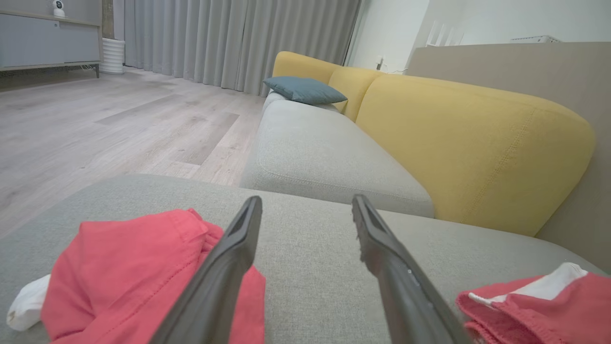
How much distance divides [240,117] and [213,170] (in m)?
1.16

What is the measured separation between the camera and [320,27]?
10.507ft

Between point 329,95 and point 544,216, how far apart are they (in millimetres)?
1358

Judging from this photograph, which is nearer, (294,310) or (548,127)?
(294,310)

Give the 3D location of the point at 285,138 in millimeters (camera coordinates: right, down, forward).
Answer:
(-66, -142, 762)

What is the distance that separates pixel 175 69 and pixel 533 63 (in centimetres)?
379.3

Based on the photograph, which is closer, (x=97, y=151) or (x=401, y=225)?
(x=401, y=225)

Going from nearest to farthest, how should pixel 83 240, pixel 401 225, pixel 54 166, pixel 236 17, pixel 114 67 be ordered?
pixel 83 240, pixel 401 225, pixel 54 166, pixel 114 67, pixel 236 17

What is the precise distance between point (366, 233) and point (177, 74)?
4.00m

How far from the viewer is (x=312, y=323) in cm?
21.6

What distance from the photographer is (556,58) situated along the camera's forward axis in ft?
2.40

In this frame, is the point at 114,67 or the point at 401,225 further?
the point at 114,67

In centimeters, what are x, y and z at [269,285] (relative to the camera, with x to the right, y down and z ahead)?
(-3.7, 10.7, 24.2)

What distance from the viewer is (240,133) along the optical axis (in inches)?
70.55

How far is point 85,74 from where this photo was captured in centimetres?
224.1

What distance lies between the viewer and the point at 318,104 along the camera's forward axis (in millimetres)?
1705

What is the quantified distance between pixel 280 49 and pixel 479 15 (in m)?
2.50

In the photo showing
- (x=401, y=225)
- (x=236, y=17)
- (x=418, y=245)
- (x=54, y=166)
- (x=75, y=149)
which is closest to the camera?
(x=418, y=245)

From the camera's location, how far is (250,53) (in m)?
3.25

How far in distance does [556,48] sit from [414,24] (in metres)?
1.15

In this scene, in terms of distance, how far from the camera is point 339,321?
22.4 cm

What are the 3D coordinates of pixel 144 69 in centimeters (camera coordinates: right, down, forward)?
(-225.6, -159.0, 319.2)

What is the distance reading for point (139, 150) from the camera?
3.902 feet
